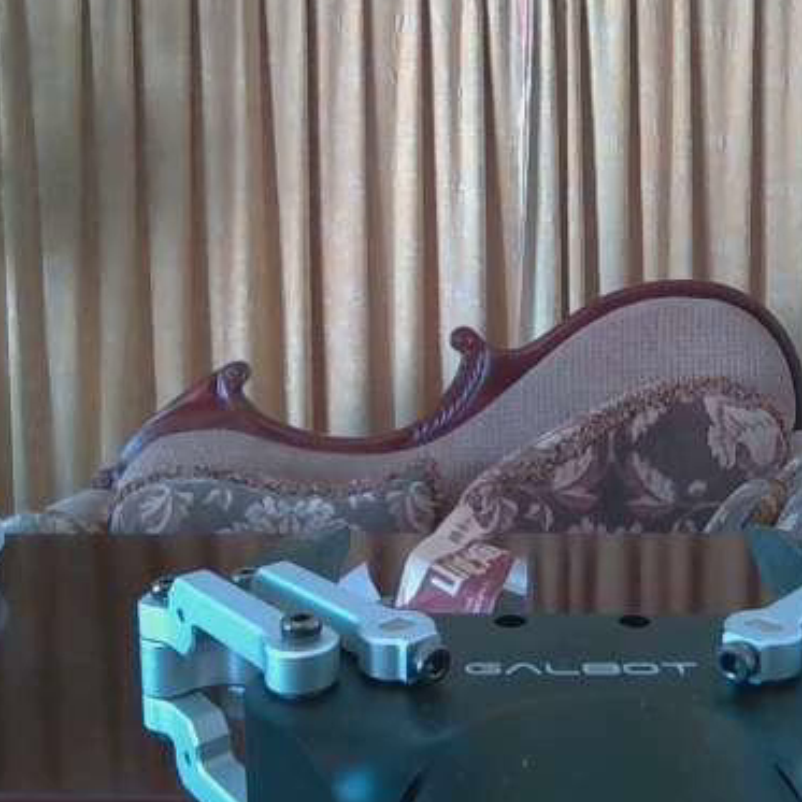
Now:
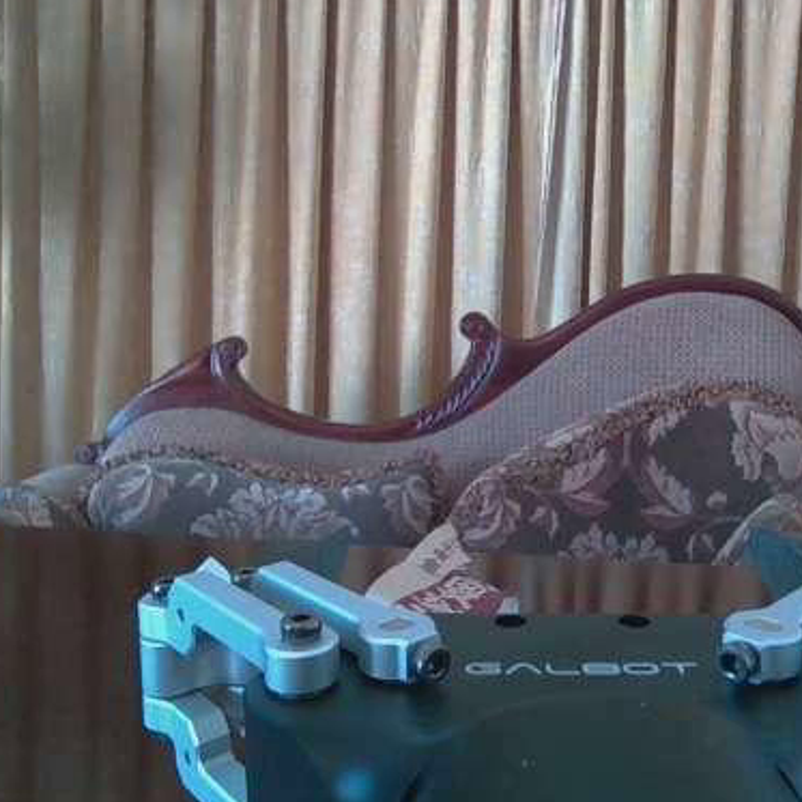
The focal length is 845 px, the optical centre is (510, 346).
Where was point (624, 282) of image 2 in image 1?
[602, 291]
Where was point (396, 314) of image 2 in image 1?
[388, 332]
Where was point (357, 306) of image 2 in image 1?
[351, 326]
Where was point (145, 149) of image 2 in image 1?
[139, 187]
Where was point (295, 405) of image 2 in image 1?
[296, 422]
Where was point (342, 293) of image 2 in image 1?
[336, 314]
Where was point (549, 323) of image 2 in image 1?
[533, 333]
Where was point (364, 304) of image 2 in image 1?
[357, 323]
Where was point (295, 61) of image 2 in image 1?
[280, 97]
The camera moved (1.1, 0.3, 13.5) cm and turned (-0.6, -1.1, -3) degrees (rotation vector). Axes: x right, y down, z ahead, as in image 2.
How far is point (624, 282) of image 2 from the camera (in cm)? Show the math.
In image 1: (602, 291)
Lens distortion: small
With the camera's turn undone = (602, 291) rotated by (0.6, 1.1, 3) degrees = (622, 287)
Parallax in y = 287 - 282 = 5 px, too small to triangulate
Depth by eye ≈ 243.3 cm
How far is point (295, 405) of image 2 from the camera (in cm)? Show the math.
In image 1: (296, 422)
Lens distortion: small
With the camera's turn undone = (296, 422) rotated by (0.6, 1.1, 3) degrees = (310, 402)
Parallax in x = 310 - 295 = 15 px
Pixels from centre = 310 - 510 = -200 px
Depth = (focal length · move right - pixels from centre · move ahead) / parallax = (845 · 1.1 - (-200) · 13.5) / 15 = (929.5 - (-2700)) / 15 = 3629.5 / 15 = 242.0 cm
